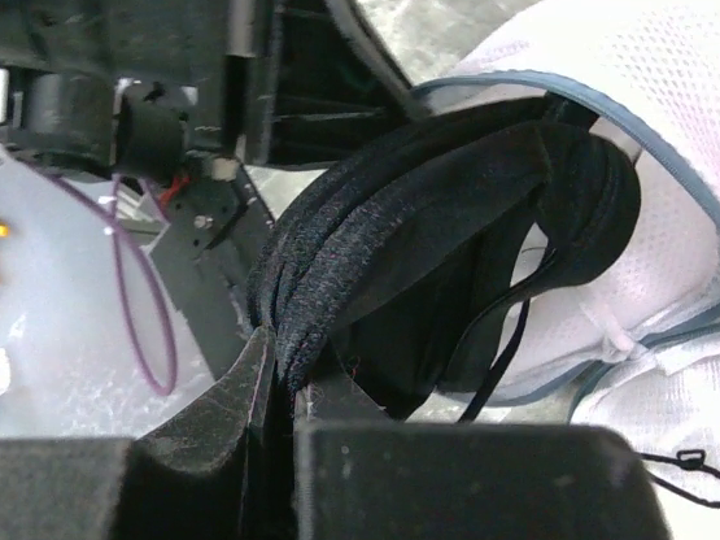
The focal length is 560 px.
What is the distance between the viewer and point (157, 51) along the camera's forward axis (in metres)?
0.185

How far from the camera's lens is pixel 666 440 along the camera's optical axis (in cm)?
26.1

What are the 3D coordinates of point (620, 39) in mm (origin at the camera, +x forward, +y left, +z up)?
(191, -86, 76)

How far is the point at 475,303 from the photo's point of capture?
0.169m

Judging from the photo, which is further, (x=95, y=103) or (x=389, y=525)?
(x=95, y=103)

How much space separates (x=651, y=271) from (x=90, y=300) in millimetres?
503

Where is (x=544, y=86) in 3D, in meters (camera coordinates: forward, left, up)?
(0.181, -0.057, 0.058)

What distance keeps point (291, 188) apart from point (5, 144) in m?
0.191

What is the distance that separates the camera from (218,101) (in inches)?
7.50

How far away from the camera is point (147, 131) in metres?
0.425

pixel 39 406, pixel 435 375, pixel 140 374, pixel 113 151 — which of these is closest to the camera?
pixel 435 375

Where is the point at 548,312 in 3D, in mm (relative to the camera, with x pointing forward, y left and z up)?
(242, -78, -18)

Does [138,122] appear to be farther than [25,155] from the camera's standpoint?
Yes

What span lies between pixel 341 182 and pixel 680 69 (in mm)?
137

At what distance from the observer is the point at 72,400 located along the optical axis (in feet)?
1.830

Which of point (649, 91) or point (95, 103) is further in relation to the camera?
point (95, 103)

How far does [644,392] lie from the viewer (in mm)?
267

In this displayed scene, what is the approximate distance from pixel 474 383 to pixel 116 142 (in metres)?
0.344

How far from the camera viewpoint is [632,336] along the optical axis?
0.245 meters

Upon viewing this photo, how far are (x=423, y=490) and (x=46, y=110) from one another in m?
0.400

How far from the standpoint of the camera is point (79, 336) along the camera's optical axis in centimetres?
55.5

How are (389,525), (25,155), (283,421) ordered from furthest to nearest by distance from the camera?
(25,155) > (283,421) > (389,525)

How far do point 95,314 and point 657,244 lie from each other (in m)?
0.499
